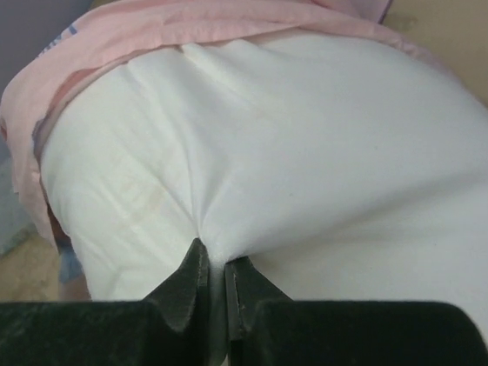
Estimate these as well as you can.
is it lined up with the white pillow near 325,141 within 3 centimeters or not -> No.
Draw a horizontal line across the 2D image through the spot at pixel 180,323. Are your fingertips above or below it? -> Above.
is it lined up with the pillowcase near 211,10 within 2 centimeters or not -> No.
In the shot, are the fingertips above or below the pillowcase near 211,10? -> Below.
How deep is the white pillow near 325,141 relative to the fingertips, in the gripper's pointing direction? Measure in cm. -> 4.2 centimeters.
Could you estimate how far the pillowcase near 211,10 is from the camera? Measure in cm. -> 21.5 centimeters.
